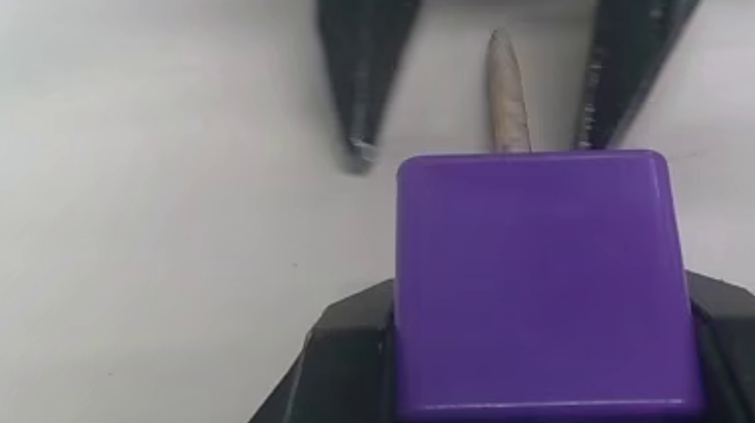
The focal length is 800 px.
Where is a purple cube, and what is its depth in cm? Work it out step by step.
Location: (546, 286)
Opposite edges: (396, 323), (692, 320)
Size in pixels = √((692 − 396)² + (323 − 320)²) = 296 px
Real size ≈ 2.8 cm
Distance = focal length × real size ÷ size in pixels = 800 × 2.8 ÷ 296 = 7.6 cm
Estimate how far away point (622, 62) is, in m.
0.101
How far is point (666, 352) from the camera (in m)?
0.072
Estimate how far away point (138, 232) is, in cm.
11.2
